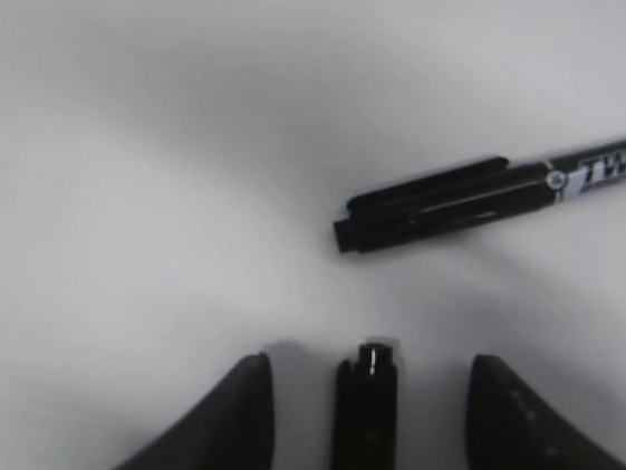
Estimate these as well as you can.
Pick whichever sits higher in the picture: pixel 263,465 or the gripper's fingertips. the gripper's fingertips
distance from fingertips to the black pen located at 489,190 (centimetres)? 5.3 cm
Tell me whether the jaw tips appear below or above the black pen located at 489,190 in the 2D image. below
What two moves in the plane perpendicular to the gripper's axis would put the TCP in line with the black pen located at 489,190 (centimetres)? 2.7 cm right; 4.1 cm up
